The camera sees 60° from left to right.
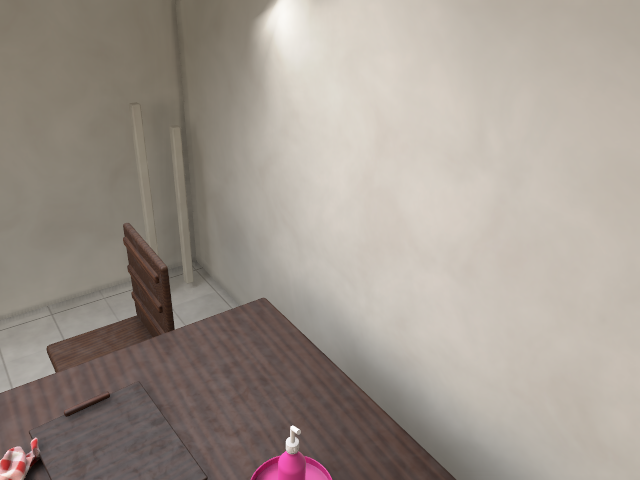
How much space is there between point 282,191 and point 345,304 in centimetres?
60.5

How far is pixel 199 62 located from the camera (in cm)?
291.9

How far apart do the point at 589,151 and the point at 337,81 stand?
982mm

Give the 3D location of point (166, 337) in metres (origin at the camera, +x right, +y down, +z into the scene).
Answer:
(-0.536, 0.341, 1.932)

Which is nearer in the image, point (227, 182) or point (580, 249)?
point (580, 249)

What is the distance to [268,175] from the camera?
2.63 meters

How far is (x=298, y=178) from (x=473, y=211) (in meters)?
0.96

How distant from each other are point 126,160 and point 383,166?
1.83 metres

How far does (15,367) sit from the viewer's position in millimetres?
2813

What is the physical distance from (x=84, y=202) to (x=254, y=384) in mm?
1908

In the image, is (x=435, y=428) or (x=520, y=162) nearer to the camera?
(x=520, y=162)

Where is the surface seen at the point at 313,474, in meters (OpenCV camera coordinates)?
(-0.017, 0.622, 1.467)

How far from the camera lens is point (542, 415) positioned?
164.1 cm

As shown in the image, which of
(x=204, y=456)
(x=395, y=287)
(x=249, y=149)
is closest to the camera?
(x=204, y=456)

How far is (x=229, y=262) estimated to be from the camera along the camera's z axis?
3.30 m

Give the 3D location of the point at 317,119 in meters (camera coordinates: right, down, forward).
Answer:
(-0.010, -0.476, 2.182)

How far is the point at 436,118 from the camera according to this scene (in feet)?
5.50

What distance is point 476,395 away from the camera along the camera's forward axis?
1.85 meters

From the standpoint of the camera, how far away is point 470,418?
1906mm

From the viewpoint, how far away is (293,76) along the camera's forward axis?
88.18 inches

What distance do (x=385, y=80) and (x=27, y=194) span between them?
83.19 inches

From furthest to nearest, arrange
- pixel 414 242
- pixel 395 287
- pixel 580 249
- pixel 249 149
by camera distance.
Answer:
pixel 249 149
pixel 395 287
pixel 414 242
pixel 580 249

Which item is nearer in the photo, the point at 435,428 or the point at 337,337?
the point at 435,428
